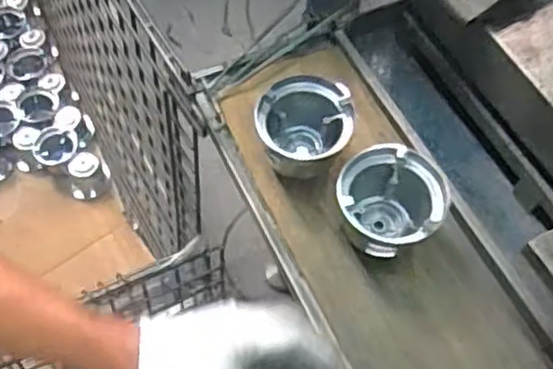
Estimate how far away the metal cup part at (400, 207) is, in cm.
62.4
